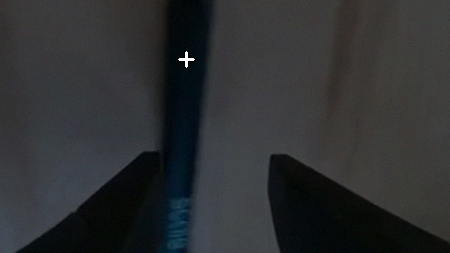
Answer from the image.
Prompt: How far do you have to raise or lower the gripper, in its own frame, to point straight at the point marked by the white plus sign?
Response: Up by 2.7 centimetres.

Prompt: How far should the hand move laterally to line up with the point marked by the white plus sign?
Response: Left by 0.8 centimetres.

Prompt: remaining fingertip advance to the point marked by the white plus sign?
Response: 0.7 centimetres.

